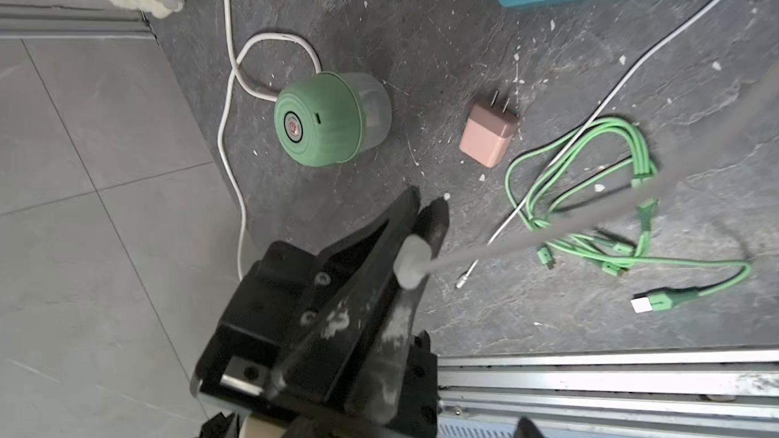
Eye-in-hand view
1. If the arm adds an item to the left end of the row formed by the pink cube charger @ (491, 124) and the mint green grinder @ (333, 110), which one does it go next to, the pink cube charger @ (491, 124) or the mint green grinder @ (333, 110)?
The mint green grinder
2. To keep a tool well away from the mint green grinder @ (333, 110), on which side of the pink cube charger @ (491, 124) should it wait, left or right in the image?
Right
